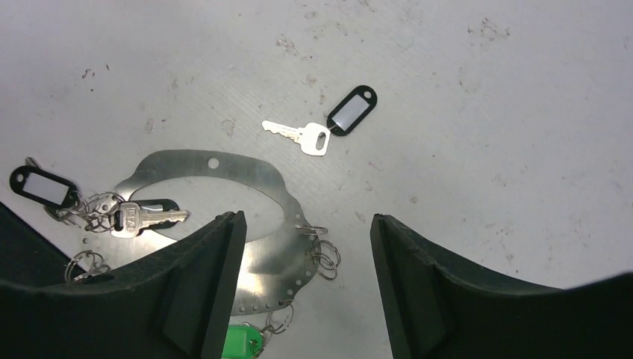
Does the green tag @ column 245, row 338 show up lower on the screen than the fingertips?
Yes.
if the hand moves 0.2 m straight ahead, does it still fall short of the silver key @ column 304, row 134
No.
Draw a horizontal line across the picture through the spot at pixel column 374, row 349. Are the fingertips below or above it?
Above.
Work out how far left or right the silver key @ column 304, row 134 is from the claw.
0.005 m left.
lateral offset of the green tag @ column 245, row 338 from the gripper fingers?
0.045 m left.
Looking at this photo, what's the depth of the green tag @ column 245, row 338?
Roughly 0.225 m.
